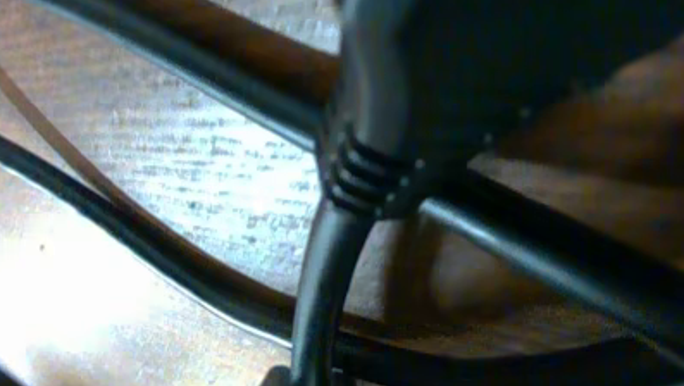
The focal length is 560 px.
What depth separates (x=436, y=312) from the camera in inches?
3.06

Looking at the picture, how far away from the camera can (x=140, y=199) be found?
4.36 inches

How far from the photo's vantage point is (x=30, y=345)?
275mm

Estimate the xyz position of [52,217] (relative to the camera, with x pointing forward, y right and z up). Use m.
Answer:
(0.149, -0.079, -0.007)

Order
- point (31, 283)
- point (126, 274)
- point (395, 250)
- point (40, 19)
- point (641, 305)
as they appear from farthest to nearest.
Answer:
1. point (31, 283)
2. point (126, 274)
3. point (40, 19)
4. point (395, 250)
5. point (641, 305)

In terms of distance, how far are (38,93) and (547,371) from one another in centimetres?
10.9

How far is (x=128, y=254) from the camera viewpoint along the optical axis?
0.127 meters

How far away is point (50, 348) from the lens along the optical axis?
24.9 centimetres

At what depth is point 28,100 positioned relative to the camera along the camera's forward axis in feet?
0.391

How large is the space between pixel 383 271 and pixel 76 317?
0.497ft

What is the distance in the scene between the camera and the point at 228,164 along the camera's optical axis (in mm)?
88

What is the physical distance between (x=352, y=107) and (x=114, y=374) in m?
0.184

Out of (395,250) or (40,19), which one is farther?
(40,19)

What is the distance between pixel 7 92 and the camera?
0.124 meters

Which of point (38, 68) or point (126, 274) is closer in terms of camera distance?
point (38, 68)

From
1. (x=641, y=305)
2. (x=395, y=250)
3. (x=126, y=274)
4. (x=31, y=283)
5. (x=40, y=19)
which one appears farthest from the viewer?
(x=31, y=283)

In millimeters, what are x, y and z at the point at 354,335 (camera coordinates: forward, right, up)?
(88, 2, -22)

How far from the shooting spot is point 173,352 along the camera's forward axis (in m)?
0.146

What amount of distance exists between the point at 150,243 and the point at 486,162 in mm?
75

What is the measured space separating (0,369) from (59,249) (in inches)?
12.25

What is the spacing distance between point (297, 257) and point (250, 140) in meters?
0.020

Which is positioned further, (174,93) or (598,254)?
(174,93)

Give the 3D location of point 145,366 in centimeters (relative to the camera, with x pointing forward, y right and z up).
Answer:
(17.0, -6.0, -5.3)
